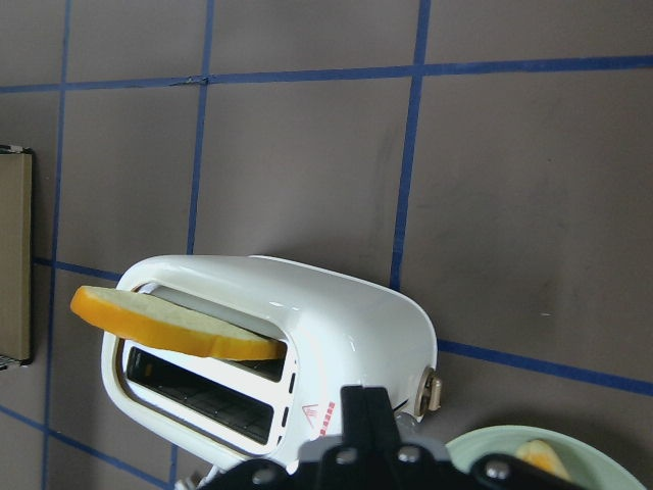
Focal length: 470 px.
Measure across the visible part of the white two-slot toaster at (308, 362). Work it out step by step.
True size ≈ 26.2 cm
Opposite edges: (101, 362), (435, 362)
Size in the image = 435 - 101 = 334 px
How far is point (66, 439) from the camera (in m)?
0.651
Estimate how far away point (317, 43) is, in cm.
46.5
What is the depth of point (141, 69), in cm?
57.1
